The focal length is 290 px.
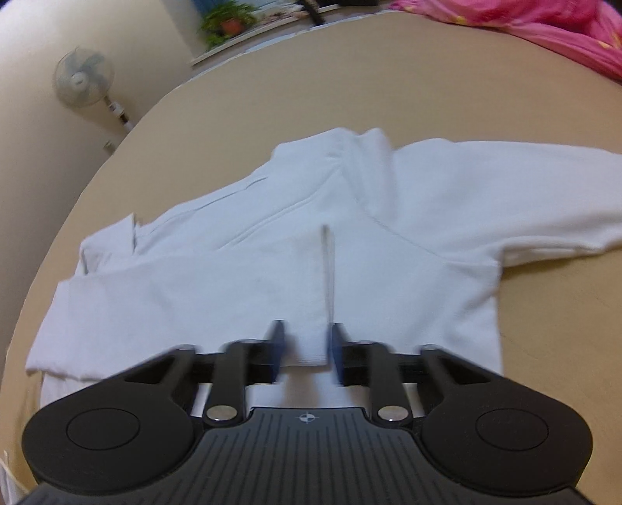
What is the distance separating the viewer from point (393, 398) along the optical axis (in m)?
0.06

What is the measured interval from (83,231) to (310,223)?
595 millimetres

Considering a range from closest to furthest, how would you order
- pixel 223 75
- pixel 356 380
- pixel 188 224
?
pixel 356 380, pixel 188 224, pixel 223 75

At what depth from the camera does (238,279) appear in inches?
7.52

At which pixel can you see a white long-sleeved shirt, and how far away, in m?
(408, 217), 0.183 m

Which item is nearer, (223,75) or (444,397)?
(444,397)

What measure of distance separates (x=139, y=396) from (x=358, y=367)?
0.07 meters

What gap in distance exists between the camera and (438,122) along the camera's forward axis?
0.30 metres

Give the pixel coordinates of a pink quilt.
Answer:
(544, 23)

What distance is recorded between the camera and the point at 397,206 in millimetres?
211

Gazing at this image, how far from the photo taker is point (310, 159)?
28.6cm

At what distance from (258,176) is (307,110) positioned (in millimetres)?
198

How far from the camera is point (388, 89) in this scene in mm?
393

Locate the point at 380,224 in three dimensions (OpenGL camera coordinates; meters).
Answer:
(0.048, 0.025, -0.192)

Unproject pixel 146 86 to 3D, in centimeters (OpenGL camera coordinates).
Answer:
(-113.9, 122.6, -153.9)

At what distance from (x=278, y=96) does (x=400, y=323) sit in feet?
1.73

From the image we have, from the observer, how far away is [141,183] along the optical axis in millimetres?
510

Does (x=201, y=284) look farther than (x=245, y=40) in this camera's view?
No

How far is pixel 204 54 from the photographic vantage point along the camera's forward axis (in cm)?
151.1
